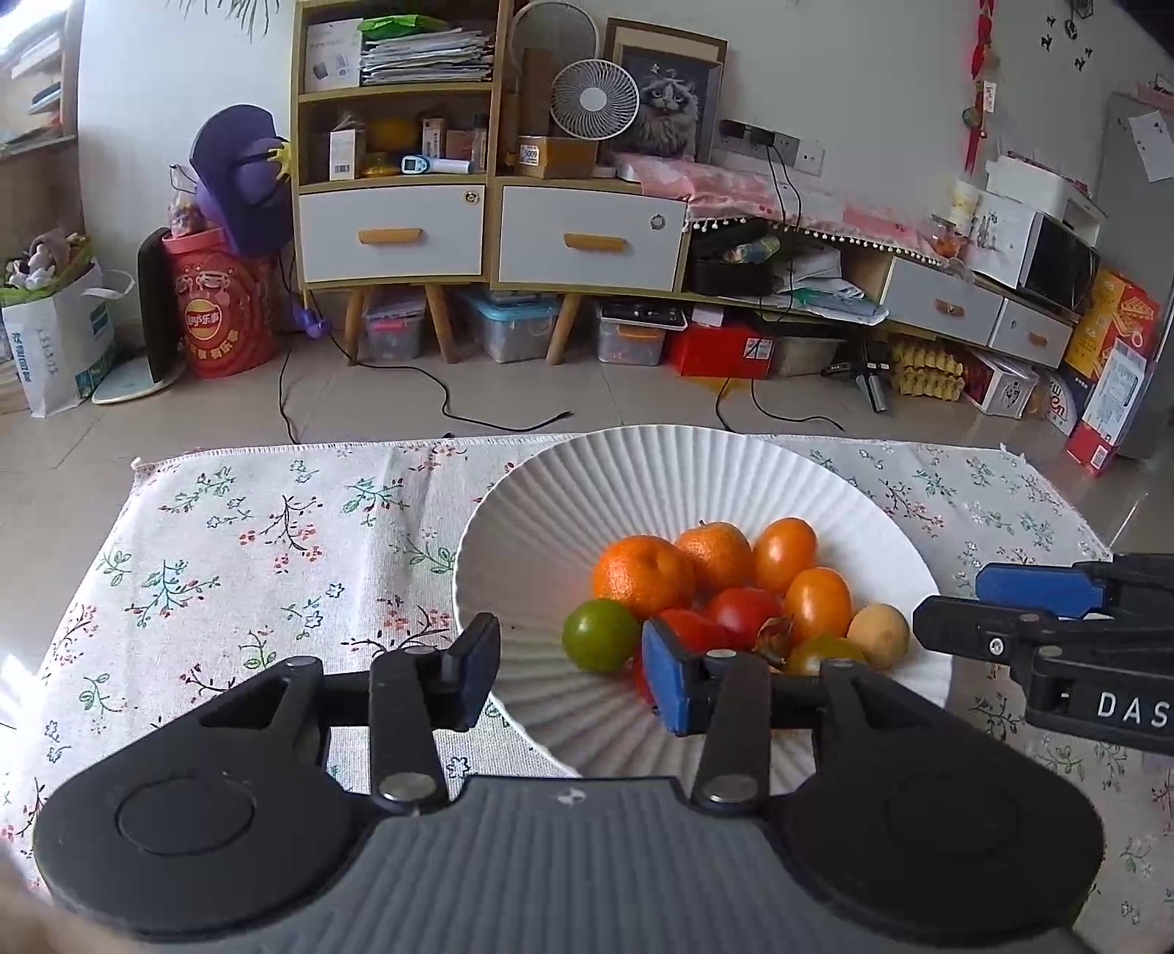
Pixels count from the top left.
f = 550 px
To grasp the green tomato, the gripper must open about 26 mm.
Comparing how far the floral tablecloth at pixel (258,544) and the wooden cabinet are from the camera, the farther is the wooden cabinet.
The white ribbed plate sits 276 mm from the camera.
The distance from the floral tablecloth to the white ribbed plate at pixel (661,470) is 214 mm.
